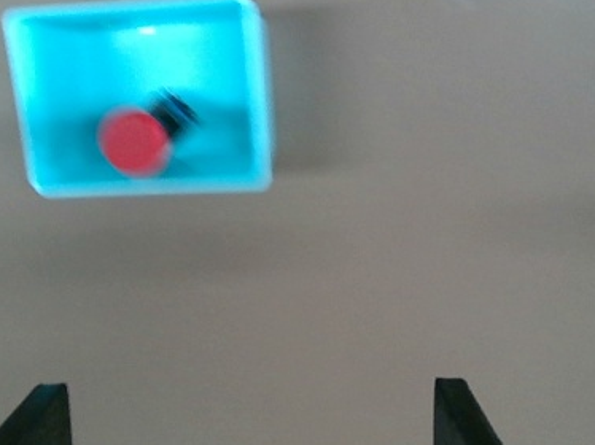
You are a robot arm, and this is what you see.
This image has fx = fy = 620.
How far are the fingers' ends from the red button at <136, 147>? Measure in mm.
216
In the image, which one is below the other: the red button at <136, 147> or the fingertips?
the fingertips
